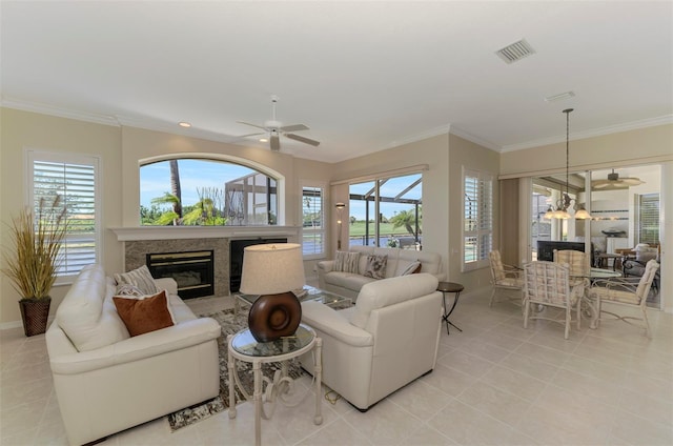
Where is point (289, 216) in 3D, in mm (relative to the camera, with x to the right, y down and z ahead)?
(-1043, -152, 6348)

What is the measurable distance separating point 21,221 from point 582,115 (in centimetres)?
794

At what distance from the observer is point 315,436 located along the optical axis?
75.2 inches

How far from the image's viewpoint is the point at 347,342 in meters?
2.11

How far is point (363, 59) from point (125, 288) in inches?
121

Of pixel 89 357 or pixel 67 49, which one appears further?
pixel 67 49

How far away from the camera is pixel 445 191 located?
15.8ft

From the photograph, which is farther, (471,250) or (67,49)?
(471,250)

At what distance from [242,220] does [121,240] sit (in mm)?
2109

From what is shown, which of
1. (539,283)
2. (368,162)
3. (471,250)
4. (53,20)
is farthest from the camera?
(368,162)

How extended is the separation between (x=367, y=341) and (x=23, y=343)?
416 centimetres

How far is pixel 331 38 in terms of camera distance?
2404mm

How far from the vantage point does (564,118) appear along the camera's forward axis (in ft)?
13.9

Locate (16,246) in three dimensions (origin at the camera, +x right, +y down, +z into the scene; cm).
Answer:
(-431, 32, 383)

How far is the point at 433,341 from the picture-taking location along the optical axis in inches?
102

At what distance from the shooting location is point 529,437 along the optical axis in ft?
6.24

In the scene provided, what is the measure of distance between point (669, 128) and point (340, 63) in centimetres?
505

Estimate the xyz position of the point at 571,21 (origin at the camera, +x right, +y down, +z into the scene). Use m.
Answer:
(1.81, -1.55, 2.19)

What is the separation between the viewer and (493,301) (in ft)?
16.4

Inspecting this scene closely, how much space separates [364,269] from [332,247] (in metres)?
2.14

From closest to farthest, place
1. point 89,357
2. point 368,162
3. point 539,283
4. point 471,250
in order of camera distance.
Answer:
1. point 89,357
2. point 539,283
3. point 471,250
4. point 368,162

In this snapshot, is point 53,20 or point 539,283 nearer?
point 53,20

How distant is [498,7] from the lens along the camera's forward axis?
6.75 feet
